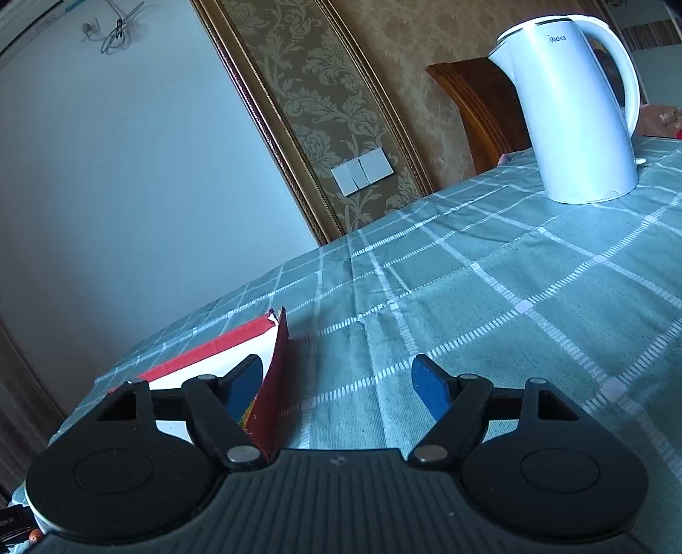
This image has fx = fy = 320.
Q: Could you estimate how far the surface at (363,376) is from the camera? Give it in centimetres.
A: Approx. 23.5 centimetres.
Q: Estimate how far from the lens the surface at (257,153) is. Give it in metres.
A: Approx. 0.869 metres.
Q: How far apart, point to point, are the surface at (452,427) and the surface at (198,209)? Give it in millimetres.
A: Approx. 951 millimetres.
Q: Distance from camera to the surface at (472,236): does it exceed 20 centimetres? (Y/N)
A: Y.
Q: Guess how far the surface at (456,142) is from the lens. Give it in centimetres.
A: Approx. 101.1 centimetres.
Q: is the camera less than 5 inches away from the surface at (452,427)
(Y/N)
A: Y.
